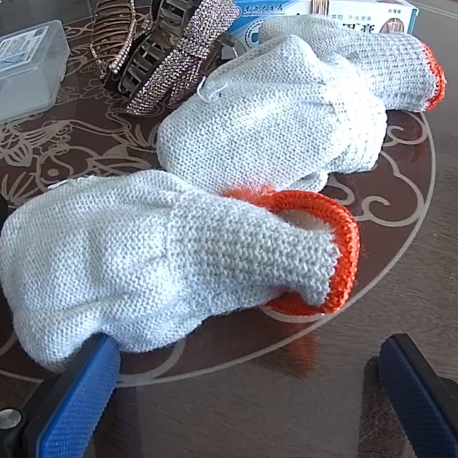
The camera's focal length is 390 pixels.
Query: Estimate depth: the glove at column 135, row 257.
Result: Along the camera's viewing axis, the glove at column 135, row 257 is 96 mm out.
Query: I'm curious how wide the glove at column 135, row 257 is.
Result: The glove at column 135, row 257 is roughly 47 mm across.
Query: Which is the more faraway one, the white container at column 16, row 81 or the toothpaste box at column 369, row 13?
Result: Of the two, the white container at column 16, row 81 and the toothpaste box at column 369, row 13, the farther is the toothpaste box.
